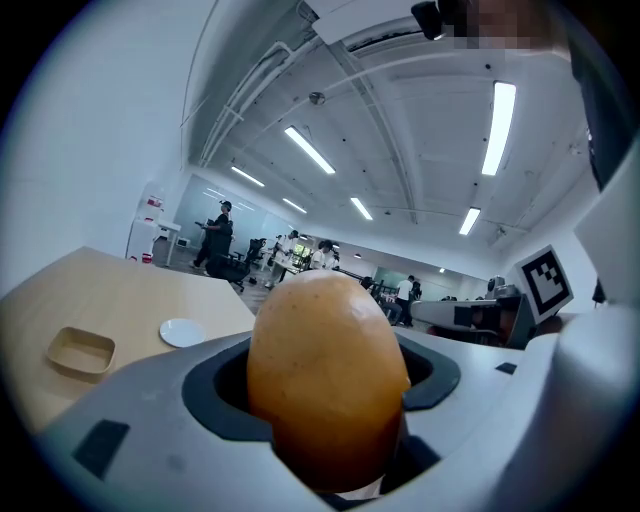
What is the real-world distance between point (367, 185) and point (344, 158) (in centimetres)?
106.4

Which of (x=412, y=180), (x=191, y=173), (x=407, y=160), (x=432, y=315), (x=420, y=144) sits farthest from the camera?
(x=191, y=173)

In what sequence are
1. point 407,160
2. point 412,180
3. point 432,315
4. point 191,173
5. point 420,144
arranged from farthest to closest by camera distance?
point 191,173 > point 412,180 > point 407,160 > point 420,144 > point 432,315

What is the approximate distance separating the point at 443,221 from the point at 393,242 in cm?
162.5

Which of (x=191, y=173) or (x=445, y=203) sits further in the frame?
(x=191, y=173)

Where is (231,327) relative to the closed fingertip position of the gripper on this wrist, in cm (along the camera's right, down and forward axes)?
(-36.6, 23.1, 40.3)

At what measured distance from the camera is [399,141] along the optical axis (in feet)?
6.33

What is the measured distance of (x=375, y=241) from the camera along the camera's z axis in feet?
15.74

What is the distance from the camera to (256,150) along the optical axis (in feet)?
12.31

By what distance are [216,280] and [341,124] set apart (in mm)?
3021

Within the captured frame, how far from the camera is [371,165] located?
300.7 cm

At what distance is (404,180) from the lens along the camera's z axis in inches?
106.46

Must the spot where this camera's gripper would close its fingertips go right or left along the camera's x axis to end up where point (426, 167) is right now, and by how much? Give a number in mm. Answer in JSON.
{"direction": "right", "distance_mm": 1914}

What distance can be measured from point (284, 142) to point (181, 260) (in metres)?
3.63

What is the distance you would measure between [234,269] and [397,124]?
134.26 inches

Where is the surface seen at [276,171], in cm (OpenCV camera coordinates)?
(-155.1, -286.6, 464.7)

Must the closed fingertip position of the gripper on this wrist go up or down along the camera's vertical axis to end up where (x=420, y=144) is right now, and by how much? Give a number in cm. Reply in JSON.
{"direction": "up", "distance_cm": 184.0}

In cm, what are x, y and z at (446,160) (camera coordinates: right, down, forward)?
(207.5, -159.3, 185.3)

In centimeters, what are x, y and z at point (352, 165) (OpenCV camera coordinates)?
(72.5, -216.2, 327.7)

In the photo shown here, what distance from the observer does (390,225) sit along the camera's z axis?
4626 mm

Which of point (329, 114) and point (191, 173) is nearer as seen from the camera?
point (329, 114)

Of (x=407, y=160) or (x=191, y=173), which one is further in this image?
(x=191, y=173)

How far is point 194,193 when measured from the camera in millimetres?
3579

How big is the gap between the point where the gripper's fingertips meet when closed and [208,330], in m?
0.56

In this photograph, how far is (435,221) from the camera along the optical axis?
382.7cm

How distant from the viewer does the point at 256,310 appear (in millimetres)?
2169

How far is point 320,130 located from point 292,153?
130.0 centimetres
